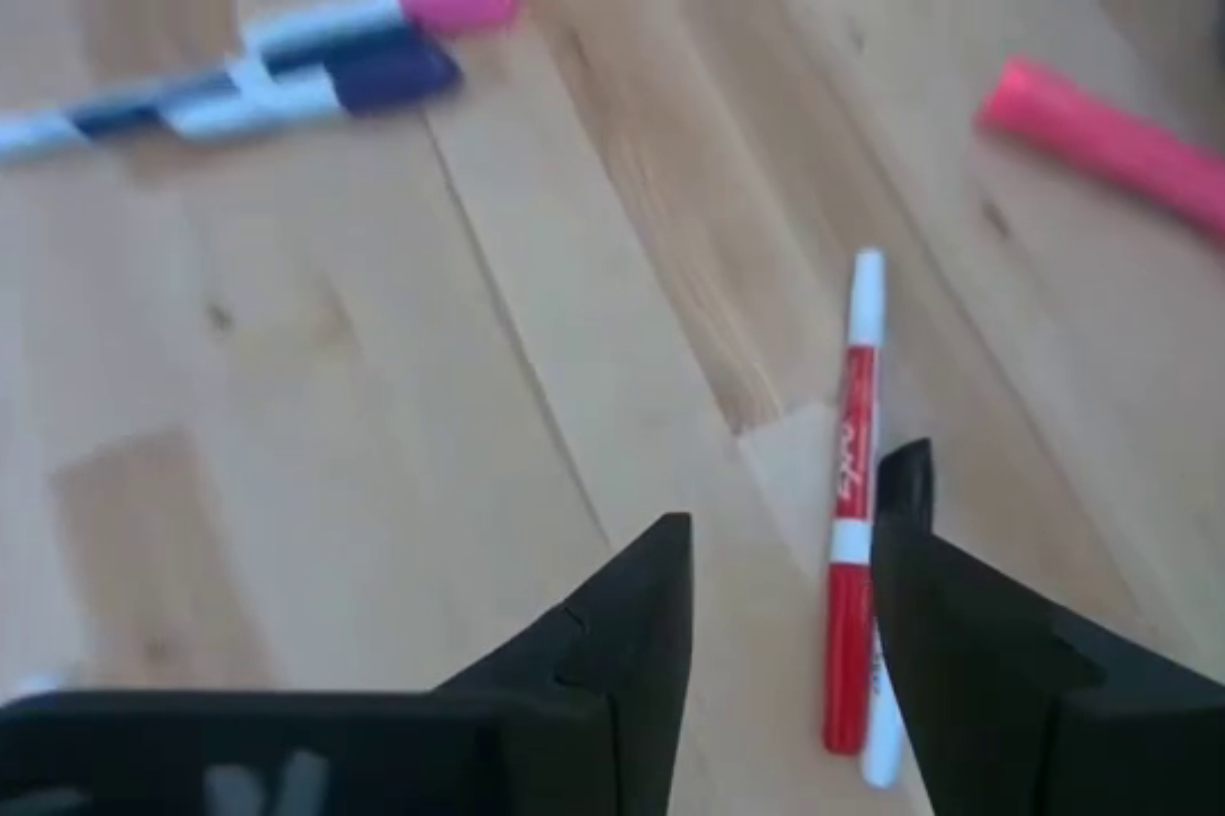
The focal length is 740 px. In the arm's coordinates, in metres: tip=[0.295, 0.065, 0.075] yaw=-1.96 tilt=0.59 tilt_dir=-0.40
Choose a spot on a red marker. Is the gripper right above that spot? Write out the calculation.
Red marker: pixel (849, 615)
Spot straight below the gripper: (750, 558)
Gap right in the picture ≈ 0.025 m
Gap up in the picture ≈ -0.014 m
Picture right, in the arm's axes = (cos(yaw), sin(yaw)) = (cos(-1.96), sin(-1.96)) = (-0.379, -0.925)
Picture up, in the arm's axes = (-sin(yaw), cos(yaw)) = (0.925, -0.379)
Move = gap right * picture right + gap up * picture up = 0.025 * (-0.379, -0.925) + (-0.014) * (0.925, -0.379) = (-0.022, -0.018) m
Goal = tip + move = (0.295, 0.065) + (-0.022, -0.018) = (0.273, 0.047) m
Distance to move = sqrt((-0.022)^2 + (-0.018)^2) = 0.028 m
Lined up (within 0.02 m)? 0.028 >= 0.02, so no
